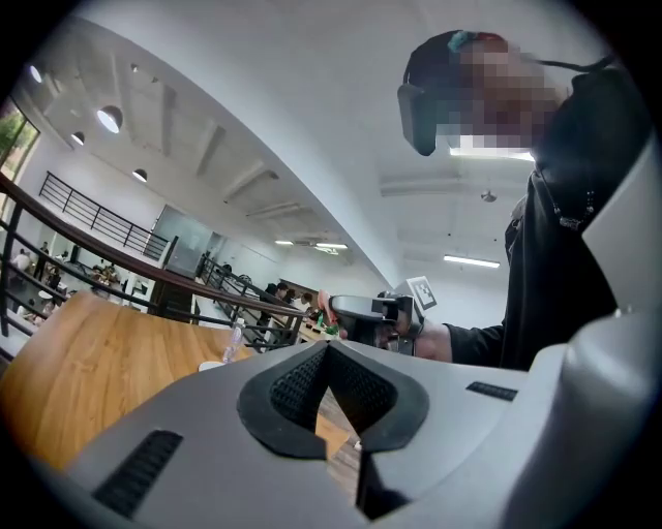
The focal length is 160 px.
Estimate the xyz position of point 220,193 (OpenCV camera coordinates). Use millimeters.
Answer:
(-3610, -2405, 4424)

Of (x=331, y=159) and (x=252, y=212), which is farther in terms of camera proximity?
(x=252, y=212)

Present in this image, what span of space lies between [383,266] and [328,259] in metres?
2.673

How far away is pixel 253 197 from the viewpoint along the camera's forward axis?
4.145 metres

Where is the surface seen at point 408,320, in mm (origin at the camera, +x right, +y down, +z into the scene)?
(115, 81, 204)

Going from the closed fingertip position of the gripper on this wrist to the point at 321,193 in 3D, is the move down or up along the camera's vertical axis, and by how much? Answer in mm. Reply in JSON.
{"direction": "up", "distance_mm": 673}

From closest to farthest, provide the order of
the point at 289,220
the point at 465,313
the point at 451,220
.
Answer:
the point at 451,220, the point at 465,313, the point at 289,220

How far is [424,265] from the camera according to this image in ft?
11.315

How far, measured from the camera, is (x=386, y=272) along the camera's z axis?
2800 millimetres

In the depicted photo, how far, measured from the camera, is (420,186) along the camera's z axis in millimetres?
1863

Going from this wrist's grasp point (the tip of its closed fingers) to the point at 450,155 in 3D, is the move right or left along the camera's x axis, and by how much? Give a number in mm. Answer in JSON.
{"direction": "right", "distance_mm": 1419}

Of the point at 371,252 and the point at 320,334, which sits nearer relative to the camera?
the point at 320,334

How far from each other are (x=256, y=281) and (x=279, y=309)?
5.141m

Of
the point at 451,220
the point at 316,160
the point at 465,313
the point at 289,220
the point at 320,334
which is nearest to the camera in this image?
the point at 316,160

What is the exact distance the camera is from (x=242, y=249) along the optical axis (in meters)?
5.326

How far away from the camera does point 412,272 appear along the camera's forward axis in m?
3.553

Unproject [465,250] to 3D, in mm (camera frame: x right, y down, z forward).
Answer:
(2776, -286, 2548)

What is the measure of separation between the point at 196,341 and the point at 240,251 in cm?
548.0

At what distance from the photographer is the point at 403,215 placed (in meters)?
2.578

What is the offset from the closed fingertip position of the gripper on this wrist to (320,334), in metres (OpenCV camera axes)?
(-0.092, 0.700, 1.497)

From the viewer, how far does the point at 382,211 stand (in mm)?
2366

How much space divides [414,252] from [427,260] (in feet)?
1.352

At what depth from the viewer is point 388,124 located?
4.383 feet

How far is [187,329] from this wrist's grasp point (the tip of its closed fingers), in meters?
0.877

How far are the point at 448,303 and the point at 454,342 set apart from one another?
366.7 centimetres

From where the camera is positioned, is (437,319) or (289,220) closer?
(437,319)

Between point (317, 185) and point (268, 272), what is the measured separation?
215.35 inches
